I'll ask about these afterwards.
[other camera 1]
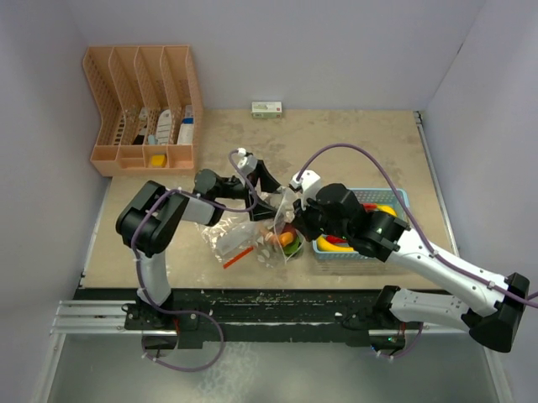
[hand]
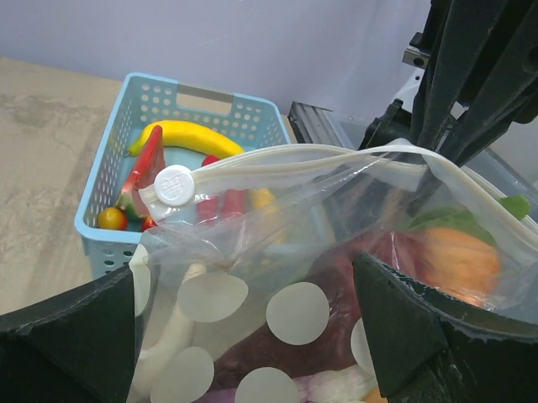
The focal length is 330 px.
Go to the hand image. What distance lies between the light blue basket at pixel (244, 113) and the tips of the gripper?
approx 38 centimeters
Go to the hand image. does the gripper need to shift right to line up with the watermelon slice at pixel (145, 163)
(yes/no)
No.
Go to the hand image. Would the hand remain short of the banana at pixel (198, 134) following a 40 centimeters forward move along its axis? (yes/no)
No.
